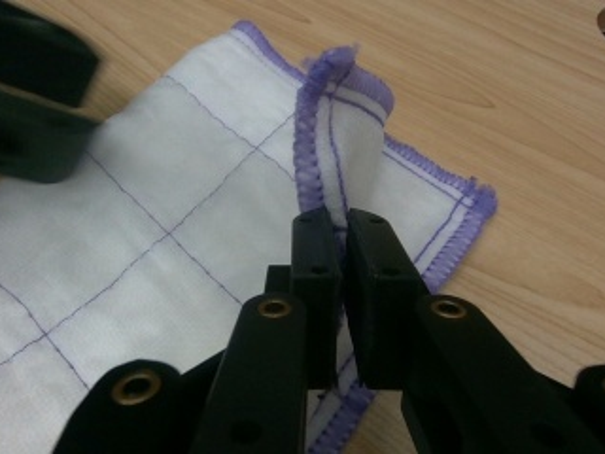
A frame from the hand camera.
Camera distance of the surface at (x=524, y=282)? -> It's roughly 0.138 m from the lens.
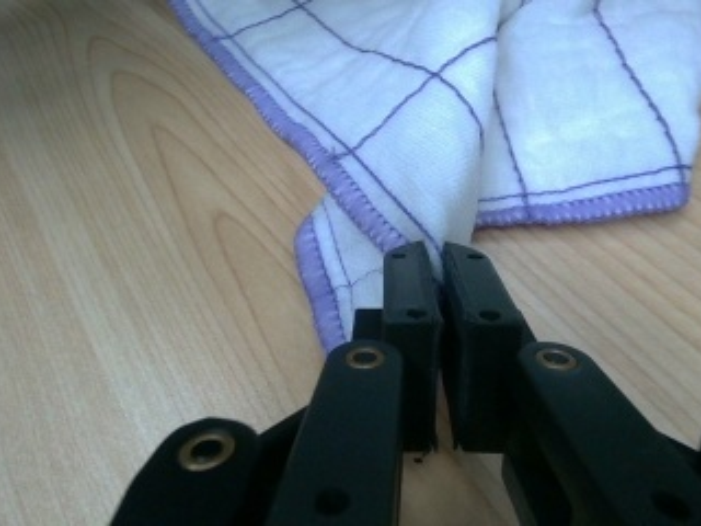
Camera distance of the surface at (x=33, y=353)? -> It's roughly 0.130 m from the lens.
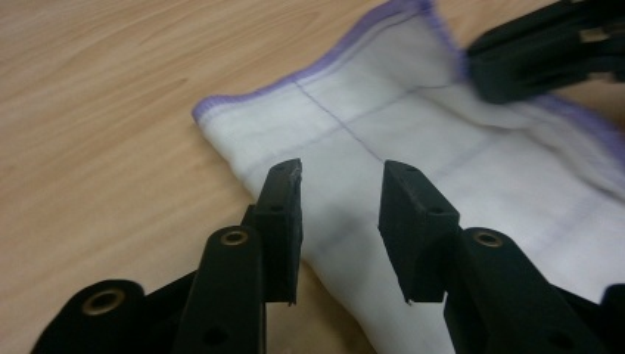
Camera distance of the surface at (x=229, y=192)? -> It's roughly 0.144 m from the lens.
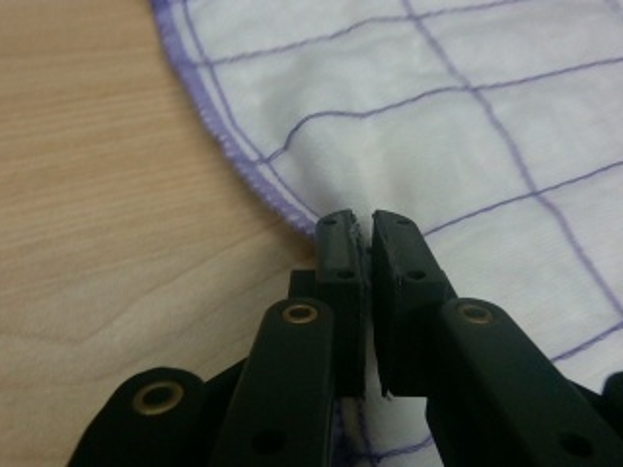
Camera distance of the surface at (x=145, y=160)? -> It's roughly 0.129 m from the lens.
